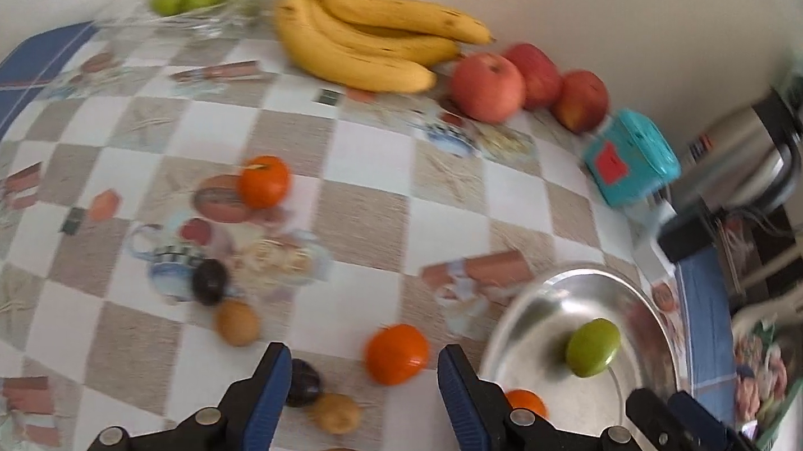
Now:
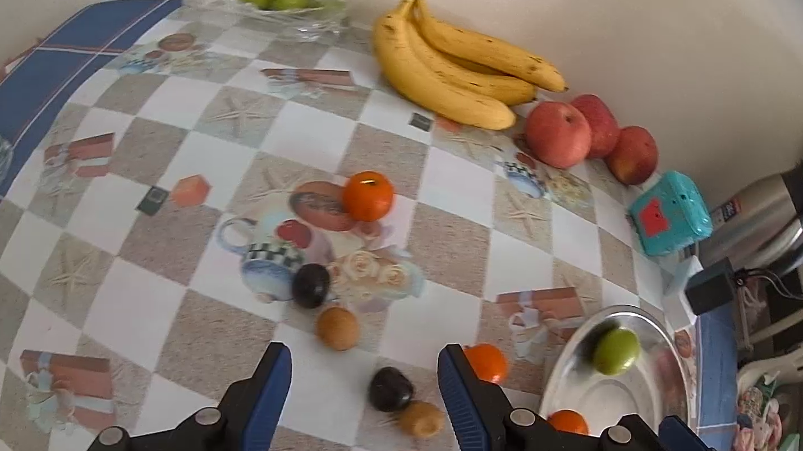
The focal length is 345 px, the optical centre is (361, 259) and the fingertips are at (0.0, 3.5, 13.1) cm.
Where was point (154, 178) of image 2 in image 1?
[73, 198]
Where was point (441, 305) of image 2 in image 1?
[354, 286]
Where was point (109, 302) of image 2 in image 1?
[43, 323]
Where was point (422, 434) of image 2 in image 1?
[335, 429]
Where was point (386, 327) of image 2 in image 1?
[294, 316]
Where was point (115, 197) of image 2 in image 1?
[43, 223]
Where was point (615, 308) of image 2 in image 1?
[573, 266]
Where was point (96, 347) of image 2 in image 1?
[37, 367]
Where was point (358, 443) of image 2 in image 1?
[275, 443]
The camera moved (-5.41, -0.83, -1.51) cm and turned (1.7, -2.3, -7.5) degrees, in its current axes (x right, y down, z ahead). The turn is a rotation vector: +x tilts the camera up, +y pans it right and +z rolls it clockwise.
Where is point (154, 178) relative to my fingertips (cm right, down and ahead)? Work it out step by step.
Match in image 1: (73, 198)
Lens distortion: too large to triangulate
Estimated depth: about 23.0 cm
Right of the camera: about -16.2 cm
Down from the camera: about -6.4 cm
From the fingertips = (right, down, depth) - fingertips = (-16.2, -6.4, 23.0) - (0.0, 3.5, 13.1) = (-16.2, -9.9, 9.9) cm
Is that point where the fingertips would close? no
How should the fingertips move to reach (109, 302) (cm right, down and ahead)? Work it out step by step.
Match in image 1: (43, 323)
Lens distortion: too large to triangulate
Estimated depth: about 18.8 cm
Right of the camera: about -17.2 cm
Down from the camera: about 2.9 cm
From the fingertips = (right, down, depth) - fingertips = (-17.2, 2.9, 18.8) - (0.0, 3.5, 13.1) = (-17.2, -0.6, 5.7) cm
Is that point where the fingertips would close? no
